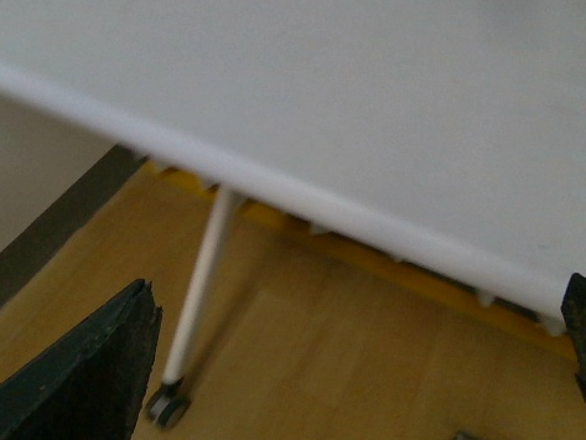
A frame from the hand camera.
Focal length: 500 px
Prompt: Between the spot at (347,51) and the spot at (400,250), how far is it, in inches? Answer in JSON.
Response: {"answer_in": 5.9}

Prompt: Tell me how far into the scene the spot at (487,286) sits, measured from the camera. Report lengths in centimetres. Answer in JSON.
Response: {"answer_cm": 22.5}

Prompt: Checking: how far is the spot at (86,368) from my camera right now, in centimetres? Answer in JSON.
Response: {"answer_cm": 7.4}

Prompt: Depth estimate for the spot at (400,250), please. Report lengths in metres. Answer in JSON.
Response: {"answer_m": 0.236}

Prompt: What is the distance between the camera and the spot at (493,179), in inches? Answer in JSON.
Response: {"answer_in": 9.9}

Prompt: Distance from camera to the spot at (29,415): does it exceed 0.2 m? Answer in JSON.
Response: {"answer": false}

